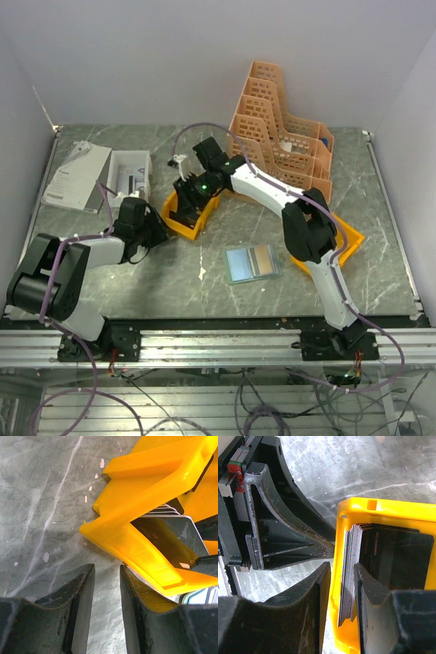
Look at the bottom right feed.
sideways offset the yellow bin at (404,508) vs gripper
Give it in centimetres. Round it. Write numbers in words.
four centimetres to the right

